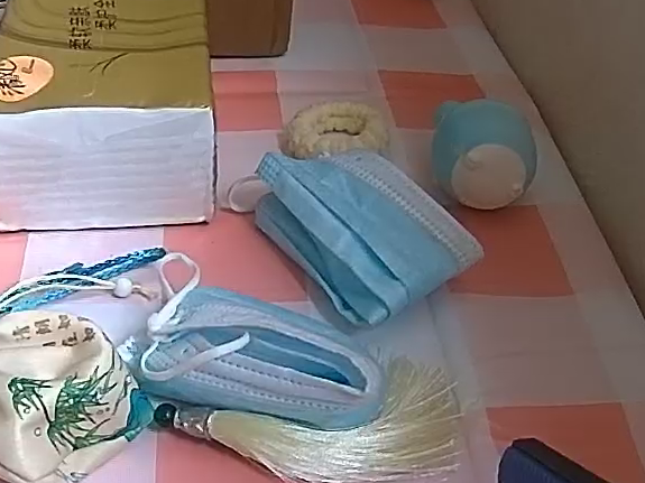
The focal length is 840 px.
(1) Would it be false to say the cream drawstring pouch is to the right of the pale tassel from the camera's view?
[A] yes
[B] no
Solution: [A] yes
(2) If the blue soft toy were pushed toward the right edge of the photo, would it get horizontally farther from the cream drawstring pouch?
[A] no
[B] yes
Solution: [B] yes
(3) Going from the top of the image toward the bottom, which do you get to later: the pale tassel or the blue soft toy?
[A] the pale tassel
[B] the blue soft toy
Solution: [A] the pale tassel
